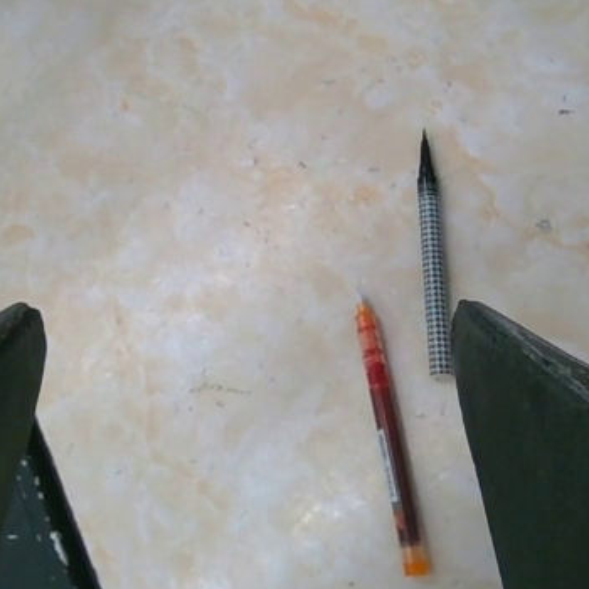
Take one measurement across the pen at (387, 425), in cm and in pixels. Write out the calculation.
True span ≈ 11.7 cm
Opposite edges: (362, 298), (418, 574)
Span in the image = √((418 − 362)² + (574 − 298)²) = 282 px
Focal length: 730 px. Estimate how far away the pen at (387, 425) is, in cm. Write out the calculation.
Depth = focal length × true span / span in the image = 730 × 11.7 / 282 = 30.3 cm
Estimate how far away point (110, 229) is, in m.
0.413
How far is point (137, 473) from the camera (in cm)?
35.4
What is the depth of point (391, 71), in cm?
38.4
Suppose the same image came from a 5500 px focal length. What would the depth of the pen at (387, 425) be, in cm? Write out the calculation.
Depth = focal length × true span / span in the image = 5500 × 11.7 / 282 = 228.2 cm
